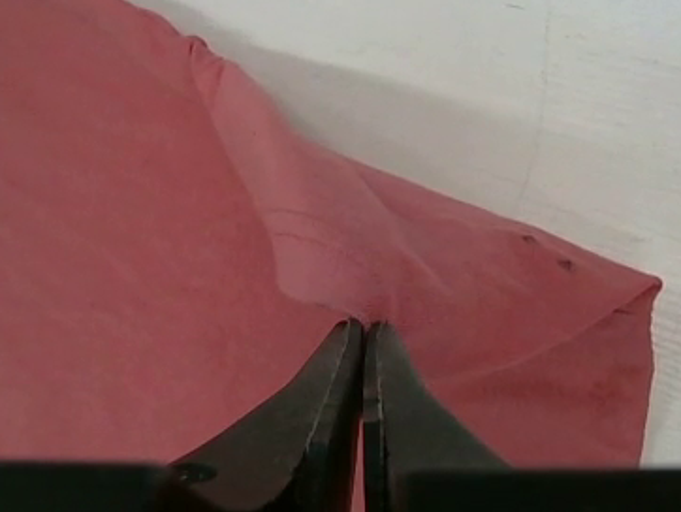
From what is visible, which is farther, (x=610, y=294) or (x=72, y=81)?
(x=72, y=81)

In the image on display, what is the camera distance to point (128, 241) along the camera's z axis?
36.0 cm

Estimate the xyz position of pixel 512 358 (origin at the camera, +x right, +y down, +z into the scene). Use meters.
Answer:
(0.067, 0.040, 0.282)

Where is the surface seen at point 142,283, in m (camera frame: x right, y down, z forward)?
(-0.093, 0.013, 0.355)

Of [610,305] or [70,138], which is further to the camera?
[70,138]

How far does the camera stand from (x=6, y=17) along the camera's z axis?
0.395 meters

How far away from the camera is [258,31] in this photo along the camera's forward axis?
0.353 metres

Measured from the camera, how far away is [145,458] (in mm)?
345

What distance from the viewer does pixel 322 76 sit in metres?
0.341

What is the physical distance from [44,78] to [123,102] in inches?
1.92

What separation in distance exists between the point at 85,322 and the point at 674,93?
28.6cm

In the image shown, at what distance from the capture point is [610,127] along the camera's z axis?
30.2 centimetres

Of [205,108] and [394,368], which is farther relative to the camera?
[205,108]

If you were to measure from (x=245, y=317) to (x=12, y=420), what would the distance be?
0.431 feet

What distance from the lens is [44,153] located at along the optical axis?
38.0 centimetres

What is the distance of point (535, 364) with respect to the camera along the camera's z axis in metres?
0.284

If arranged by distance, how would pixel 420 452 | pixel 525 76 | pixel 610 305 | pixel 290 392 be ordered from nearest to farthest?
pixel 420 452, pixel 290 392, pixel 610 305, pixel 525 76

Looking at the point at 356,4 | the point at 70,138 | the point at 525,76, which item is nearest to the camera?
the point at 525,76

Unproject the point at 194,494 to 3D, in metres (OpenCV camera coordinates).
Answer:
(-0.007, 0.011, 0.036)

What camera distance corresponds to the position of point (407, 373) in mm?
115

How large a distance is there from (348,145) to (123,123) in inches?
4.57

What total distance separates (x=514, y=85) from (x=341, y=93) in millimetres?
78

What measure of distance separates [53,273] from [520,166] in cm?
22.9
